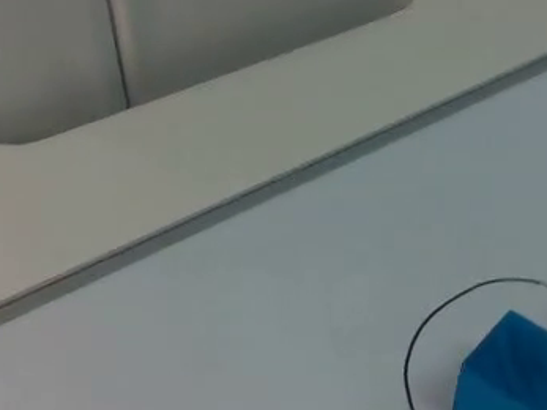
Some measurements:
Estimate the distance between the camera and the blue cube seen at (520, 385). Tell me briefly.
About 48.4 centimeters.
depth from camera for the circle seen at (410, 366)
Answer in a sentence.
I'd estimate 55.5 centimeters.
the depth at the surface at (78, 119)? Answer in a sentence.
The camera is 76.4 centimeters from the surface at (78, 119).
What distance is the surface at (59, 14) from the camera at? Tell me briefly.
69.6 centimeters from the camera.
